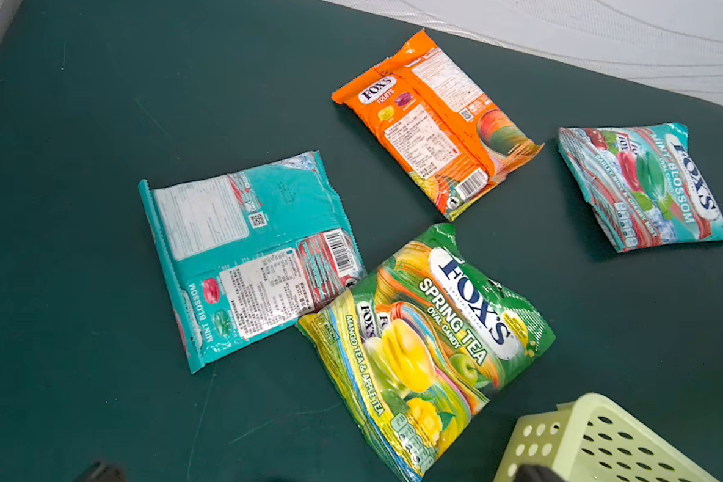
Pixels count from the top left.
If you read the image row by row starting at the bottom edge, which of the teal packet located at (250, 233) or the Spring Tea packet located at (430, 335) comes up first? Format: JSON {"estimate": "the Spring Tea packet"}
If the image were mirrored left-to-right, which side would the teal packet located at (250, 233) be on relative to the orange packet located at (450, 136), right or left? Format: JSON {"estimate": "right"}
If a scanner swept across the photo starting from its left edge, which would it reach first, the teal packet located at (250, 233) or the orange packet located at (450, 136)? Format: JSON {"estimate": "the teal packet"}
